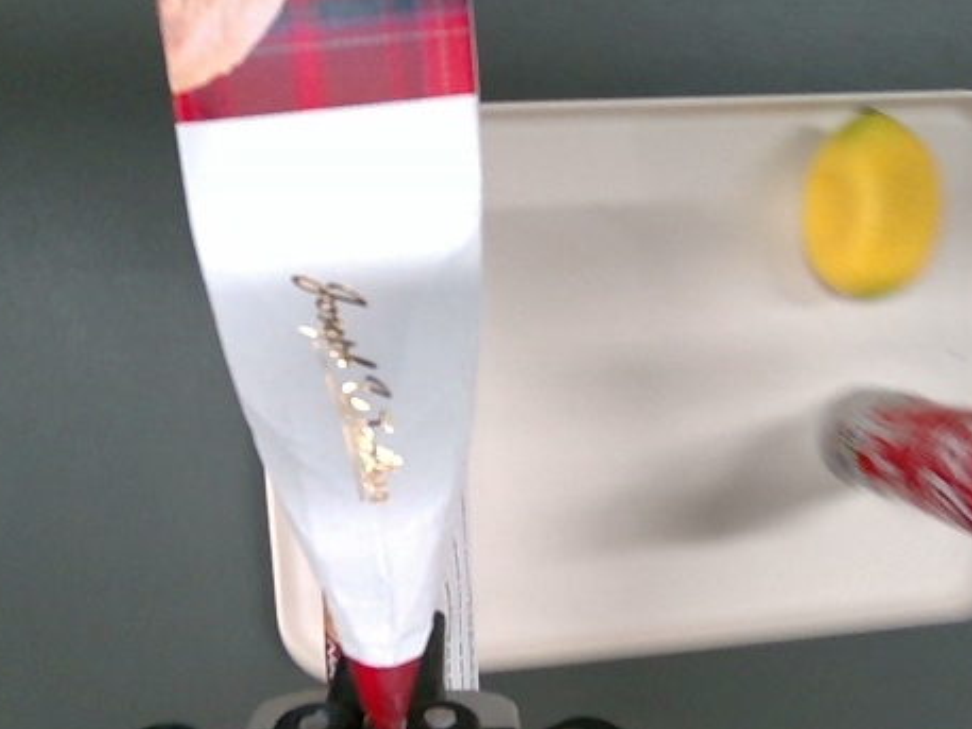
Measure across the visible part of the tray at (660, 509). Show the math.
Real size ≈ 27.3 cm
Edge pixels: (744, 99), (758, 641)
Size in the image = sqrt((758 - 744)^2 + (641 - 99)^2) = 542 px
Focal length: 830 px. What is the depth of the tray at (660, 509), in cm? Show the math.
Distance = focal length * real size / size in the image = 830 * 27.3 / 542 = 41.8 cm
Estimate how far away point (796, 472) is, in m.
0.418
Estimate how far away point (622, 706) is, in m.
0.423
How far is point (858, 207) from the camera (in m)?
0.377
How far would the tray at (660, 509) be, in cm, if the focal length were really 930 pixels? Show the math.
Distance = focal length * real size / size in the image = 930 * 27.3 / 542 = 46.8 cm
